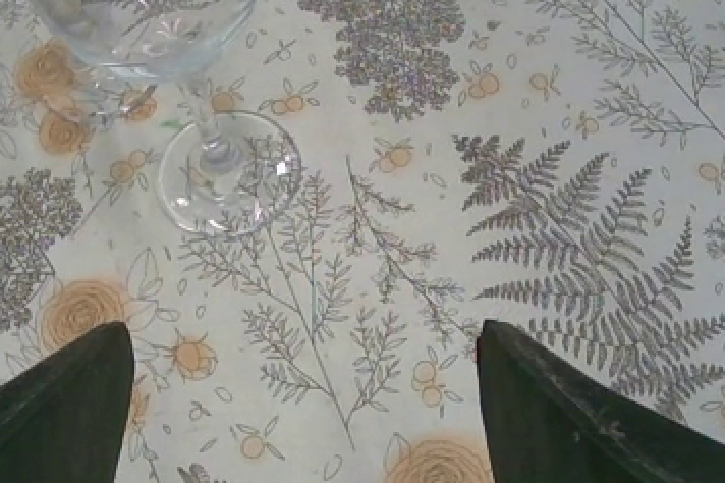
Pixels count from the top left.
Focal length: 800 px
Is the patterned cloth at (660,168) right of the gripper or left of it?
That's right.

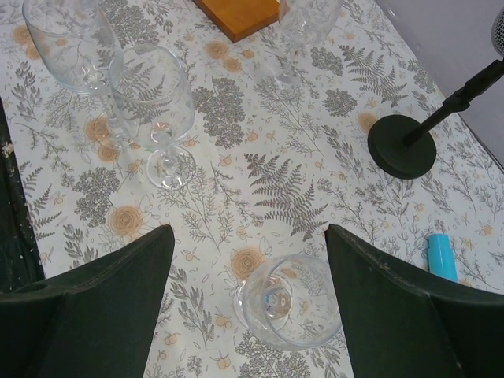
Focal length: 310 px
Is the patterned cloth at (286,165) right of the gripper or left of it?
That's right.

